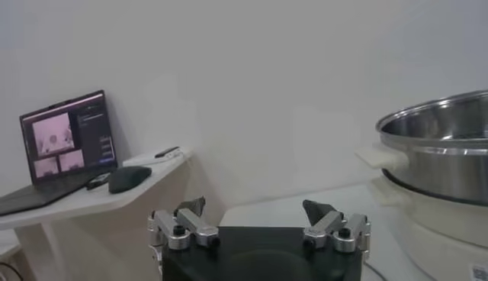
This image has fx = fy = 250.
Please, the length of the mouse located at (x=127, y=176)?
About 9.1 cm.
